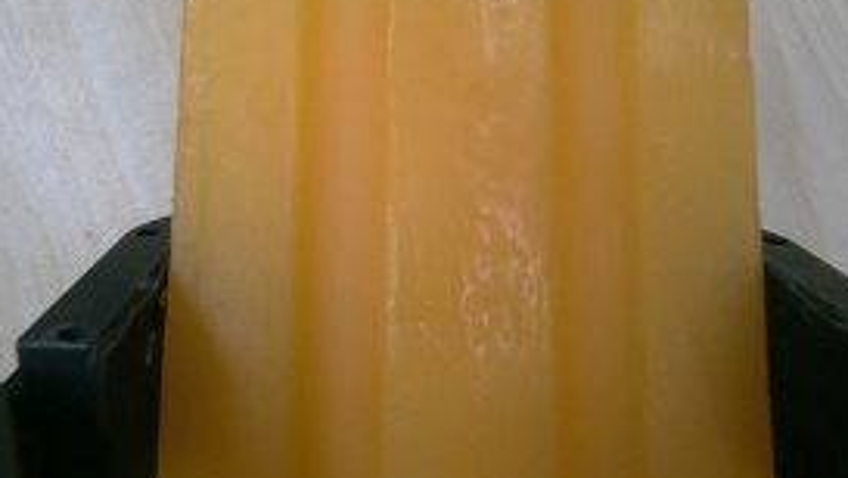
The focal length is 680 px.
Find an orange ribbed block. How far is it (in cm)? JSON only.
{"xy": [467, 364], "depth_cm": 7.4}
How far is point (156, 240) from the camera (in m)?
0.086
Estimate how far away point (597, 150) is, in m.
0.078
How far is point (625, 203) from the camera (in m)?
0.077
